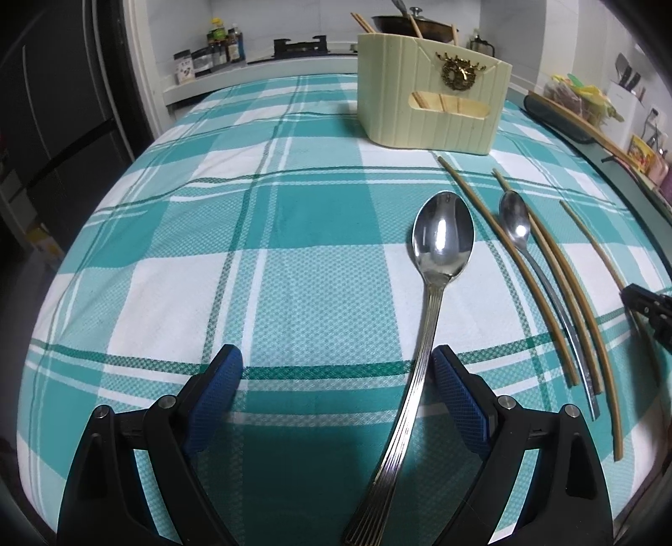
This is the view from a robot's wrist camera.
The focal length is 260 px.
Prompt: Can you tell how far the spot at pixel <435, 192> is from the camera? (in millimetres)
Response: 195

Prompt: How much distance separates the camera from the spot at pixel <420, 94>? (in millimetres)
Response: 194

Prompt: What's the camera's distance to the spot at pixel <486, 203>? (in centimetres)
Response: 18.9

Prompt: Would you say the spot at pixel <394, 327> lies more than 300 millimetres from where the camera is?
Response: No

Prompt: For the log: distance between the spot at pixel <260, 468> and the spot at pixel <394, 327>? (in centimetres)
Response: 9.2

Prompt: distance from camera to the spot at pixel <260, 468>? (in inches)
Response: 3.3

